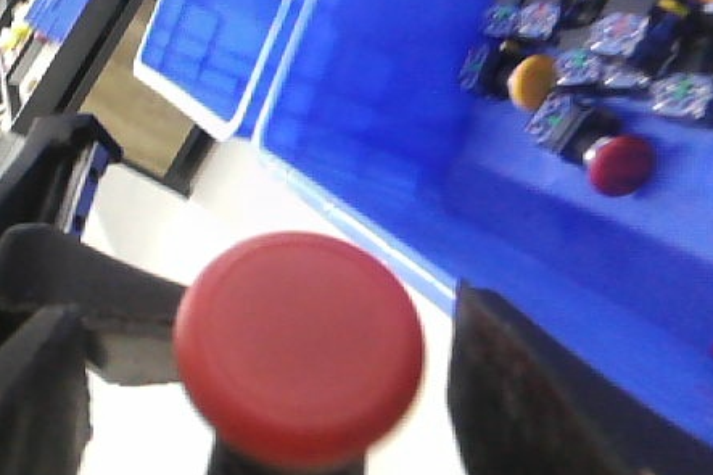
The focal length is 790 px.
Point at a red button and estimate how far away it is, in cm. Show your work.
Location: (296, 334)
Edge pixels: (213, 262), (384, 433)
Size in pixels = √((384 − 213)² + (433 − 262)²) = 242 px
True size ≈ 3.6 cm
Depth = focal length × true size ÷ size in pixels = 790 × 3.6 ÷ 242 = 11.8 cm
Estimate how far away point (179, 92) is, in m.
0.772
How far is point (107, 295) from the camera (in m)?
0.172
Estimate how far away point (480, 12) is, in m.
0.596
